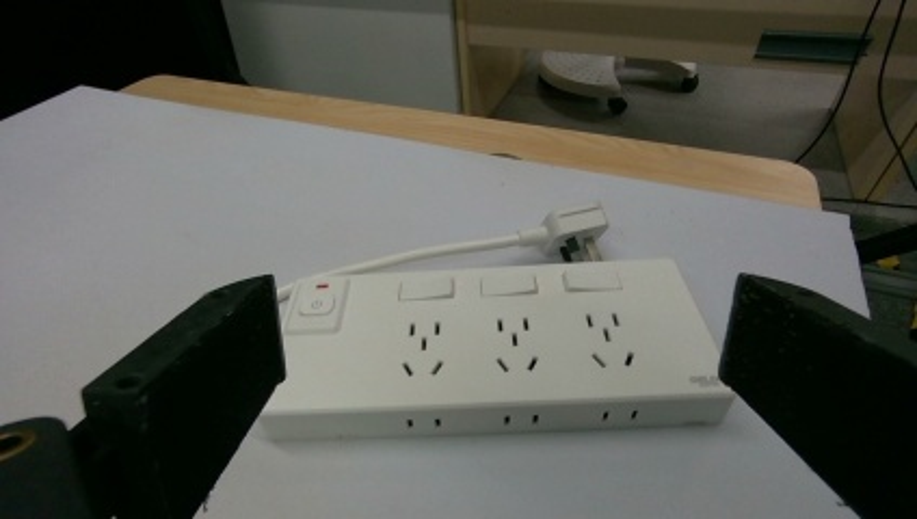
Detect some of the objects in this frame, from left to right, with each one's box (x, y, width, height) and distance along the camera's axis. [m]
white power strip: [262, 260, 471, 179]; 0.220 m
white office chair base: [539, 52, 160, 63]; 1.761 m

